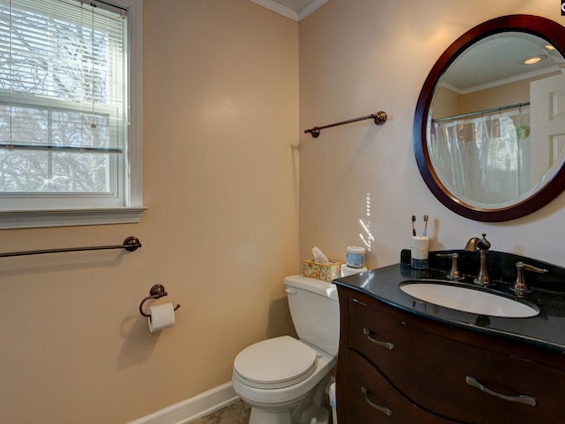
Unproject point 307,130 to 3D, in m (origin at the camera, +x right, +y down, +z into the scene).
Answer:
(0.17, -0.54, 2.01)

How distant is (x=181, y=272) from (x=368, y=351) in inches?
40.9

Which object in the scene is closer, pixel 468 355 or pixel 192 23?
pixel 468 355

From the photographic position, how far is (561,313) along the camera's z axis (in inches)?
34.7

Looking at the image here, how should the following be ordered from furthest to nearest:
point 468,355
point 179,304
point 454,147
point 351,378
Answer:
1. point 179,304
2. point 454,147
3. point 351,378
4. point 468,355

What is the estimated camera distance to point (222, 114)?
1754mm

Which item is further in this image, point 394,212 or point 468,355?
point 394,212

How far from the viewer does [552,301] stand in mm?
977

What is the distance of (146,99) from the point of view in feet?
4.91

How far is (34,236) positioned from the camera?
4.09 feet

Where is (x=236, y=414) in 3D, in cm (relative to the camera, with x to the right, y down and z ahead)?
(-27, 119, 175)

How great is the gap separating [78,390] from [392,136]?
1942 millimetres

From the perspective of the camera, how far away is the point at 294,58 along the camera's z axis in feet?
6.88

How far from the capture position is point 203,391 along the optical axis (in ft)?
5.64

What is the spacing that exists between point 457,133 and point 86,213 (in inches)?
66.8

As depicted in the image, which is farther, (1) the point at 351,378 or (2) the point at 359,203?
(2) the point at 359,203

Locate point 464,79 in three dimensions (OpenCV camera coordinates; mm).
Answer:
(783, -575, 1325)

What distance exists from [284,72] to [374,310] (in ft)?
5.44

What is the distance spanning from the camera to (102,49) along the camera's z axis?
1.40 metres

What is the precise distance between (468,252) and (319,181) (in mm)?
954

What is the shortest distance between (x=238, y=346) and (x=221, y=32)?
1.90 meters

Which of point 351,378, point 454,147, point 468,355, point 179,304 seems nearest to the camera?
point 468,355

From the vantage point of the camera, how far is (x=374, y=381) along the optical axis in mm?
1037
